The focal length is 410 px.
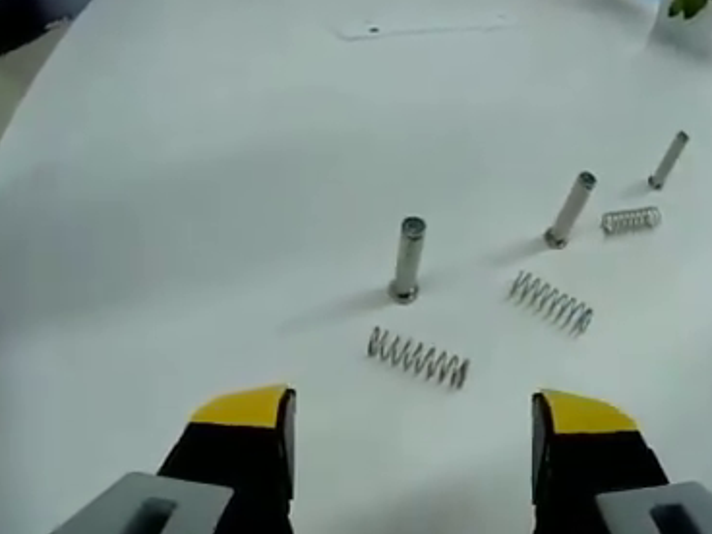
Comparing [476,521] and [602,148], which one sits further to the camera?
[602,148]

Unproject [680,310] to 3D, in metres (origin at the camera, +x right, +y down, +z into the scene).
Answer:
(0.217, 0.039, 0.215)

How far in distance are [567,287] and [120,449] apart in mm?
278

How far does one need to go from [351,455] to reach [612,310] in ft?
0.582

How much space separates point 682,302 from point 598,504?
0.792ft

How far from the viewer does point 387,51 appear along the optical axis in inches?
16.17

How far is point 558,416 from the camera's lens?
8.7 cm

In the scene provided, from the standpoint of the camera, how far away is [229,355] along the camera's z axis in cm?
21.3

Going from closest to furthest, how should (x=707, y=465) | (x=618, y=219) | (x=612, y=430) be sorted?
(x=612, y=430) < (x=707, y=465) < (x=618, y=219)

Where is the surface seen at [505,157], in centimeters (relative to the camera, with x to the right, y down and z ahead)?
(11.9, -8.7, 30.3)

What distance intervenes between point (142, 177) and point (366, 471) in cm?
26.7

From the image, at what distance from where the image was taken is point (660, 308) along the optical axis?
21.7cm

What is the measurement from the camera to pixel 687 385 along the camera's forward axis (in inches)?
7.25

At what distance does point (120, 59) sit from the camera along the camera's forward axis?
43.0 centimetres

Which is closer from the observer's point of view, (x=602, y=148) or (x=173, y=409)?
(x=173, y=409)

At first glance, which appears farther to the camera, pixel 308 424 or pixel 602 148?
pixel 602 148

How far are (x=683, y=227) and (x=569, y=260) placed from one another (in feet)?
0.426

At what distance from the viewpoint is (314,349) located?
0.707ft

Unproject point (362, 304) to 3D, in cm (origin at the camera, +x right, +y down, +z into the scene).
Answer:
(0.3, 2.1, 23.1)

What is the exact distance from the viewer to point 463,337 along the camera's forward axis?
21.7 cm

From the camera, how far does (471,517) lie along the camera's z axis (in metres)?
0.161

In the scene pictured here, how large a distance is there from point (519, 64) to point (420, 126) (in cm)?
19.1

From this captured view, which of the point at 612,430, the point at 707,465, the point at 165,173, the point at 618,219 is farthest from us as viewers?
the point at 165,173
